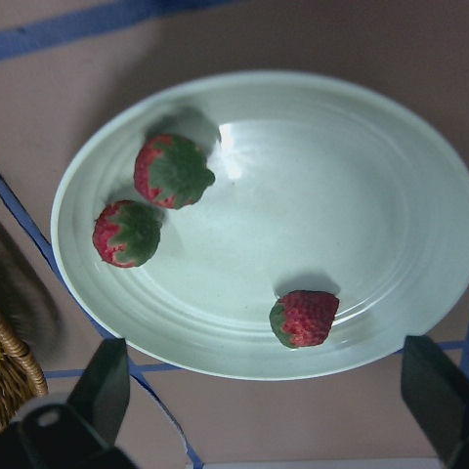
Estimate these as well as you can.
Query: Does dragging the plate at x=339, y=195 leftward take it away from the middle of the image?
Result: no
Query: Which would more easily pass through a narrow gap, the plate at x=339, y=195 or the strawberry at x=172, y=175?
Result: the strawberry
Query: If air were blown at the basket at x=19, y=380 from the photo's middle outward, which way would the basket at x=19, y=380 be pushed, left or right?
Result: left
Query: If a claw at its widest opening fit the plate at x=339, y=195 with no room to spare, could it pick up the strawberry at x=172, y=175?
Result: yes
